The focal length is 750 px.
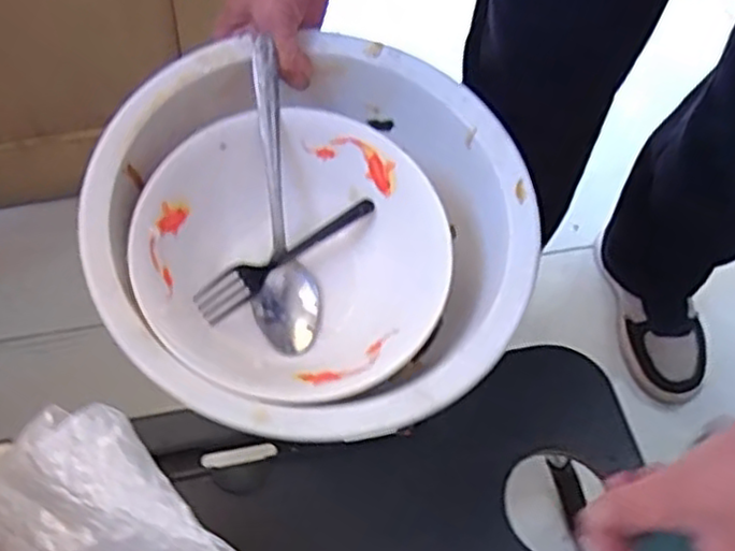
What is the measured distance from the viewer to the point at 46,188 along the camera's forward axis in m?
0.88

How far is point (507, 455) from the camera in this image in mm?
569

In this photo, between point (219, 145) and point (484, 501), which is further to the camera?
point (484, 501)

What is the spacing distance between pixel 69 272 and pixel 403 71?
1.993 ft

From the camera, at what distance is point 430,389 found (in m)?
0.35

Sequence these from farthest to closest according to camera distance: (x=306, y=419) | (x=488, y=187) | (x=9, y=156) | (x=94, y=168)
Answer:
(x=9, y=156)
(x=488, y=187)
(x=94, y=168)
(x=306, y=419)

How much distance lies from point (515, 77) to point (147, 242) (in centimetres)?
34.1

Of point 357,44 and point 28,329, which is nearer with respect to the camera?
point 357,44

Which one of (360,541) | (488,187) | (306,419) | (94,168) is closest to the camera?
(306,419)

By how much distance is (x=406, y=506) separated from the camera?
549mm

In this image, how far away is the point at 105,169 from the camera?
1.234ft

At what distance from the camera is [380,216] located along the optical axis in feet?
1.35

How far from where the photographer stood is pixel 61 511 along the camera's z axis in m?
0.36

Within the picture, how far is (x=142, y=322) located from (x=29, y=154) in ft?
1.94

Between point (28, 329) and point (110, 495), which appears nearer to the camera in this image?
point (110, 495)

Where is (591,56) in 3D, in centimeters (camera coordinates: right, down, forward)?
(17.0, -16.9, 59.4)

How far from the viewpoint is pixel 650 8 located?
57.5cm

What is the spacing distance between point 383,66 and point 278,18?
6.6 centimetres

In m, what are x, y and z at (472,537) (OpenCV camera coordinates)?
(0.071, 0.181, 0.537)

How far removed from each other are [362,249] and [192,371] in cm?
12.1

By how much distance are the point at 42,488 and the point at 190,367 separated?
99mm

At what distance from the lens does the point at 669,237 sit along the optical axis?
82.2 centimetres

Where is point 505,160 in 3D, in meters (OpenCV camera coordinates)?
(0.072, -0.061, 0.404)
